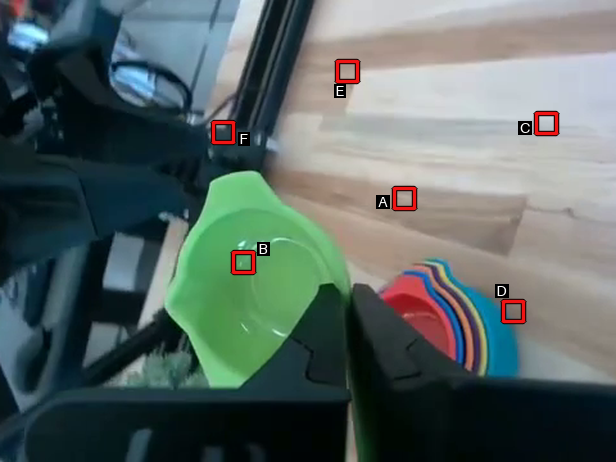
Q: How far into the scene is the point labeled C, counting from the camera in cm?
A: Around 26.5 centimeters.
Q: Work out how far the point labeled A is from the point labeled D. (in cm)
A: It comes to 11.6 centimeters.
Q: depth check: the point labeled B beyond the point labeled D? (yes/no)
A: no
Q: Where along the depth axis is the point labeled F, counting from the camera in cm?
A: Approximately 49.5 centimeters.
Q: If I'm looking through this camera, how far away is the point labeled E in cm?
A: I'd say 40.9 centimeters.
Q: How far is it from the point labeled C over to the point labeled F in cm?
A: Around 34.3 centimeters.
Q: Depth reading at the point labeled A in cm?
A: I'd say 33.0 centimeters.
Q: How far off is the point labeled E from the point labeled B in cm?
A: Close to 32.8 centimeters.
